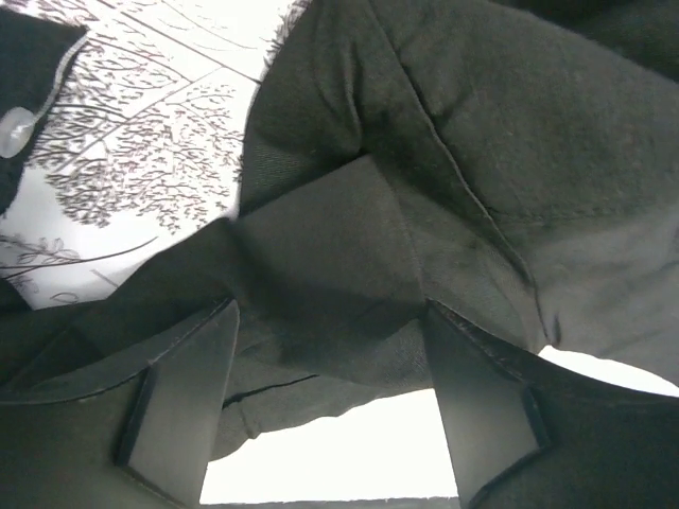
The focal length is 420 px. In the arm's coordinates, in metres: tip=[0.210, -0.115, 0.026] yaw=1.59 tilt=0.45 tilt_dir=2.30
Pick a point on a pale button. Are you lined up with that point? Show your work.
Pale button: pixel (17, 124)
Going straight down, the gripper lands at: (327, 308)
Error right in the image: about -0.075 m
Error up in the image: about 0.069 m
Image right, in the arm's axes = (cos(yaw), sin(yaw)) = (cos(1.59), sin(1.59)) = (-0.019, 1.000)
Image up, in the arm's axes = (-sin(yaw), cos(yaw)) = (-1.000, -0.019)
Move = error right * image right + error up * image up = -0.075 * (-0.019, 1.000) + 0.069 * (-1.000, -0.019) = (-0.068, -0.076) m
New position = tip + move = (0.210, -0.115) + (-0.068, -0.076) = (0.142, -0.191) m
Distance to move = sqrt((-0.068)^2 + (-0.076)^2) = 0.102 m
Lined up (within 0.02 m)? 0.102 >= 0.02, so no
